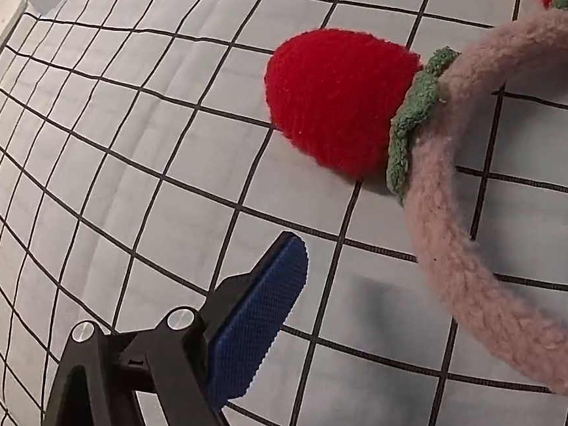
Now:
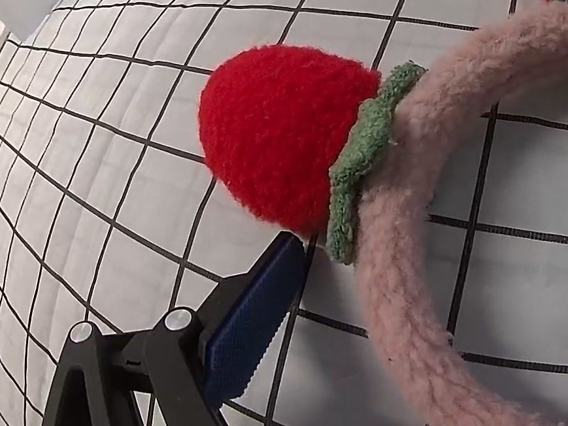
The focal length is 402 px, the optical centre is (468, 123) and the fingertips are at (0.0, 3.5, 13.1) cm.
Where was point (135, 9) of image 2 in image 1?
out of view
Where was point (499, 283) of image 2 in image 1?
[506, 218]
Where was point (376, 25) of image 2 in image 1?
[405, 18]
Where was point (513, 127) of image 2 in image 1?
[516, 103]
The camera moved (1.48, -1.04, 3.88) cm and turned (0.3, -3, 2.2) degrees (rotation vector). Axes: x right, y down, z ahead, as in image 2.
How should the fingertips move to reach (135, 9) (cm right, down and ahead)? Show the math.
In image 1: out of view, so can't triangulate
Depth ≈ 17.8 cm
Right of the camera ≈ -20.7 cm
Down from the camera ≈ -7.1 cm
Offset = (right, down, depth) - fingertips = (-20.7, -7.1, 17.8) - (0.0, 3.5, 13.1) = (-20.7, -10.6, 4.7) cm
Between the fingers? no
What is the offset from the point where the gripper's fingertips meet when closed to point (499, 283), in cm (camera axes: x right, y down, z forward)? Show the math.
In image 1: (506, 218)
Lens distortion: too large to triangulate
Depth ≈ 11.0 cm
Right of the camera ≈ 0.9 cm
Down from the camera ≈ 4.7 cm
Offset = (right, down, depth) - fingertips = (0.9, 4.7, 11.0) - (0.0, 3.5, 13.1) = (0.9, 1.2, -2.1) cm
Between the fingers? yes
